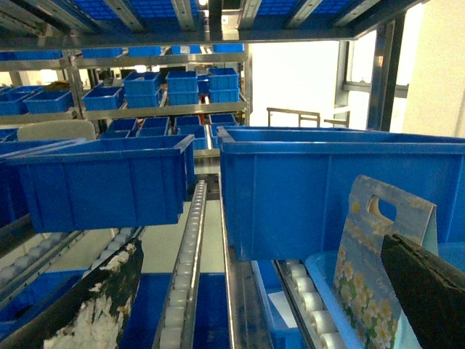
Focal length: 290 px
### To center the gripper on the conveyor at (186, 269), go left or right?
From the hand's current position, the conveyor at (186, 269) is to the left.

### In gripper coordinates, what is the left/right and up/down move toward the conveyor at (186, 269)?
Aligning the claw with the conveyor at (186, 269) in the end effector's frame takes 0.089 meters left and 0.289 meters down.

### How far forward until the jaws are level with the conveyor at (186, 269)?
The conveyor at (186, 269) lies ahead of the gripper tips, along the gripper axis, by 0.255 meters.

